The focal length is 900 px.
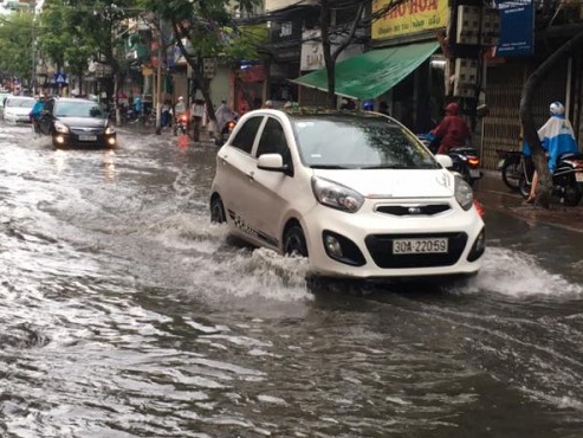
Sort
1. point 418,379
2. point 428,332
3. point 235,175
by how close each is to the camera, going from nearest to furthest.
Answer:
point 418,379 < point 428,332 < point 235,175

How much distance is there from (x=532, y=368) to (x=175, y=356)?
7.35ft

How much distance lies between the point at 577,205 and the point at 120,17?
35053mm

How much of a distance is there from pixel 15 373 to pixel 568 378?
10.7 ft

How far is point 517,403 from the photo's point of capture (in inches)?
191

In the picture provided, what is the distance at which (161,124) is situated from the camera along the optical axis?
138ft

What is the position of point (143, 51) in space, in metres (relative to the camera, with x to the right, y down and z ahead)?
(-9.17, -10.41, 56.21)

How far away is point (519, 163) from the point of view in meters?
16.3

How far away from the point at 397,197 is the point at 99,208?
7.12 meters

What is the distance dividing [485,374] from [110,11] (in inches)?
1681

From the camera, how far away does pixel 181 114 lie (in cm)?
3903

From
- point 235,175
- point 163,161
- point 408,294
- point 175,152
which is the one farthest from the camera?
point 175,152

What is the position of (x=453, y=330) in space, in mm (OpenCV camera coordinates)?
(1150, 794, 6343)

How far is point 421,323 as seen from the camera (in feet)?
21.5

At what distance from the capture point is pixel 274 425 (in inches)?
179

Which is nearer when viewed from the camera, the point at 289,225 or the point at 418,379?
the point at 418,379

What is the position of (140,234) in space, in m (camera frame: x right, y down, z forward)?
(-1.82, 0.19, 10.91)

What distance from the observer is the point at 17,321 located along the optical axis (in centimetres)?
671

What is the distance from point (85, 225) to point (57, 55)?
5263 centimetres

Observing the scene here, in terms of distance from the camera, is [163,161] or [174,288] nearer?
[174,288]

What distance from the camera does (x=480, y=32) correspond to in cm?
1654

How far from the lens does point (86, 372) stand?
17.8 ft
